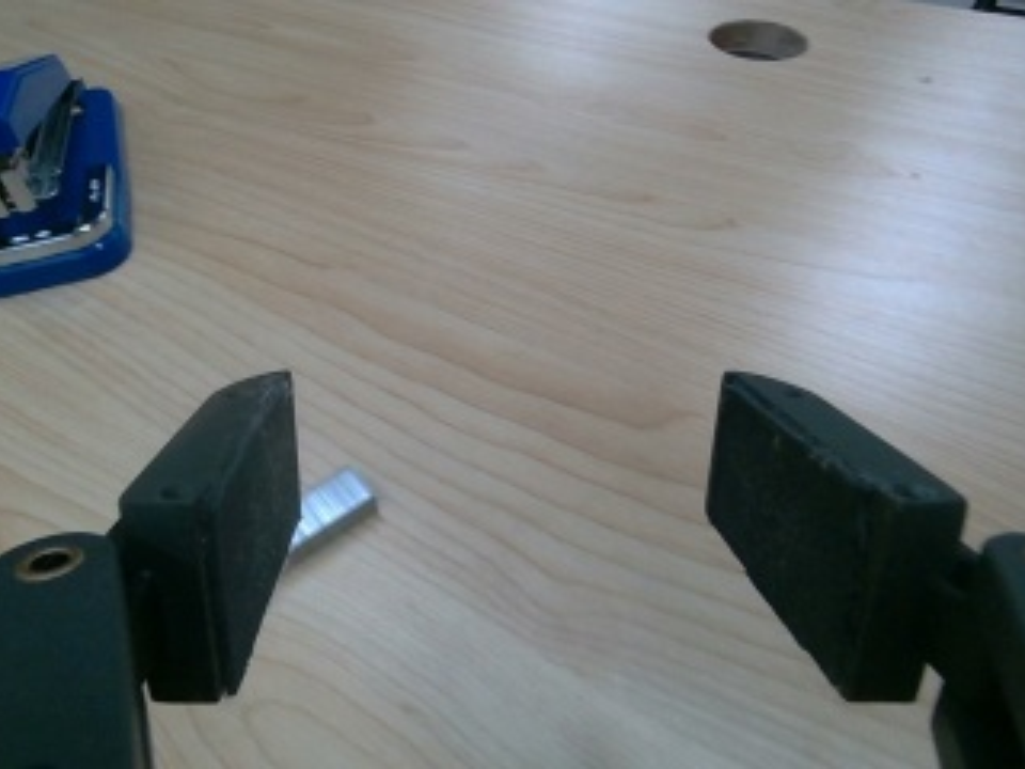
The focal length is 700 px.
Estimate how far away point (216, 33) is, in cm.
39.6
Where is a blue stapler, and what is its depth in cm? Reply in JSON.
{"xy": [20, 120], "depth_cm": 23.0}
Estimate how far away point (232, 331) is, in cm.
23.5
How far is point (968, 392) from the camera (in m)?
0.20
